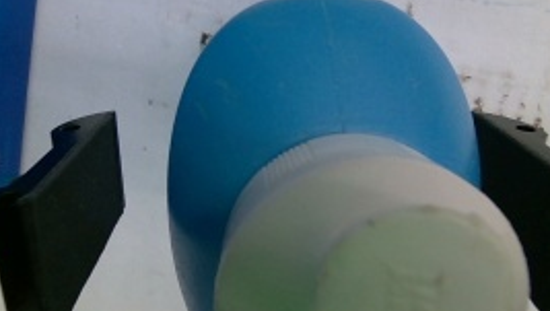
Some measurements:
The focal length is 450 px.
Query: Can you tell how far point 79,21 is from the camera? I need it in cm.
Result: I'd estimate 21.5 cm.
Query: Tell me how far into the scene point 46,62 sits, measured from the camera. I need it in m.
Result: Roughly 0.219 m.
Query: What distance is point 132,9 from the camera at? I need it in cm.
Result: The depth is 21.5 cm.
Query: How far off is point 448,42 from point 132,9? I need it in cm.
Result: Roughly 16.0 cm.
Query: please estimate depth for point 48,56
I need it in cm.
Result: It's 21.8 cm away.
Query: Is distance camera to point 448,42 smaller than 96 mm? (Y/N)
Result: N
